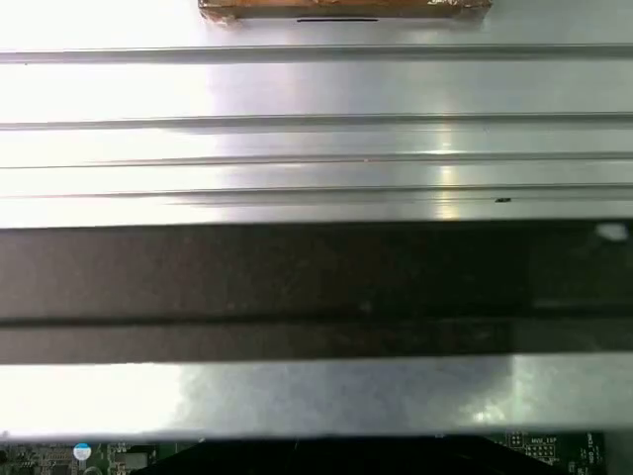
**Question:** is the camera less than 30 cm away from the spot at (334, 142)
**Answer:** yes

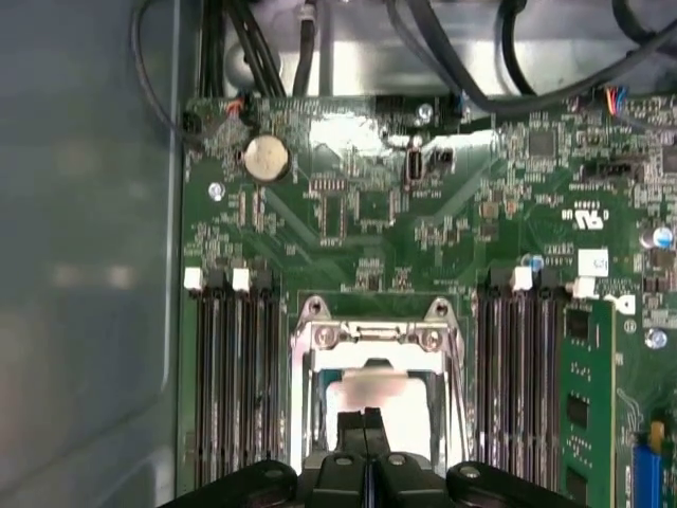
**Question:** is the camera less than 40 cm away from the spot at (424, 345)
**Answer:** yes

